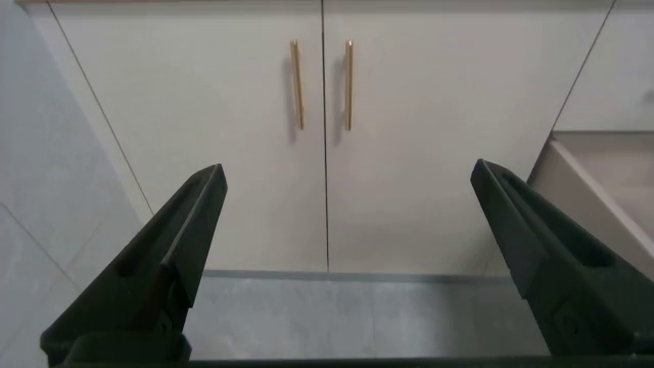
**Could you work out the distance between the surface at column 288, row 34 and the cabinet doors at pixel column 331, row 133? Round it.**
~18 centimeters

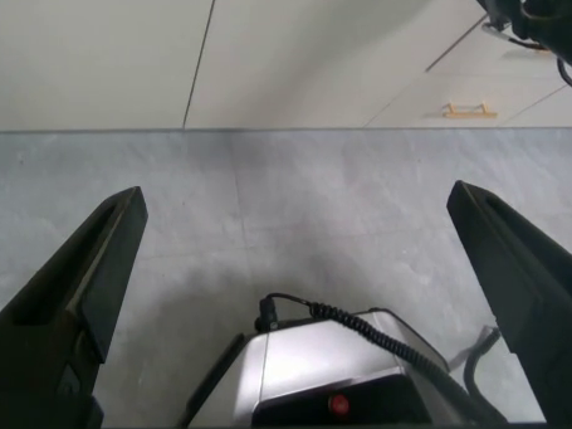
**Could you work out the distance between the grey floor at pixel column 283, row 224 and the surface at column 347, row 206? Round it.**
~17 centimeters

